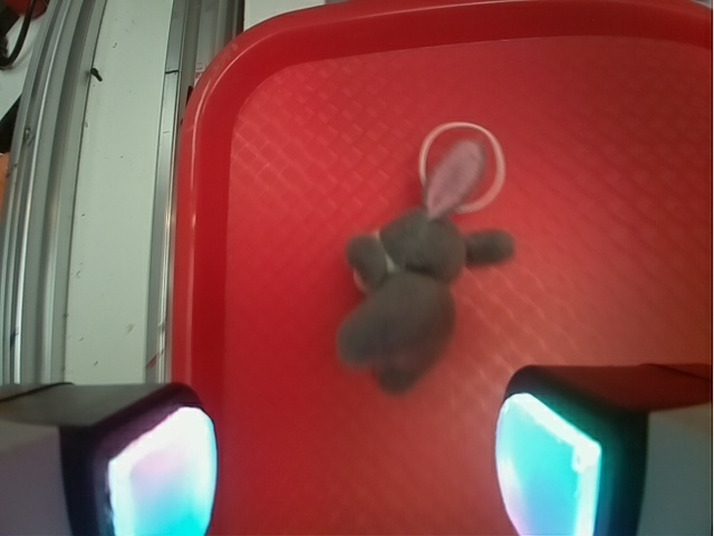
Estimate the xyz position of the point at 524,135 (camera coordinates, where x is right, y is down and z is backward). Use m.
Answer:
(0.093, -0.069, -0.179)

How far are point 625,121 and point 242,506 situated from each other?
272 mm

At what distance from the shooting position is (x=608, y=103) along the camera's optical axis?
0.569 ft

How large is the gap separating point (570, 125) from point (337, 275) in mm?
138

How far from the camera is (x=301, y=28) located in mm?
191

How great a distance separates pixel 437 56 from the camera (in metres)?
0.191

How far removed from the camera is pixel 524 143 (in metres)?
0.178

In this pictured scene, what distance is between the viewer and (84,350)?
0.220 m

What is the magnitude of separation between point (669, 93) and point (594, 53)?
1.75 inches

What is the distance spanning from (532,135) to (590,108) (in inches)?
1.32

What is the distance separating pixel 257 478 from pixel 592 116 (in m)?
0.247

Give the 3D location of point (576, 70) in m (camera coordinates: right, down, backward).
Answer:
(0.122, -0.104, -0.177)

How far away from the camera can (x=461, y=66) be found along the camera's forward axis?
0.188m

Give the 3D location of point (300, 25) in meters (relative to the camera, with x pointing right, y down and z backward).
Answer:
(-0.021, -0.133, -0.191)

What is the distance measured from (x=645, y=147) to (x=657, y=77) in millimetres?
42

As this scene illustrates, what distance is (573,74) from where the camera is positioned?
177 mm

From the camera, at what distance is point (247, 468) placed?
181 mm

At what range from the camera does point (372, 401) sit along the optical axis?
0.177 metres
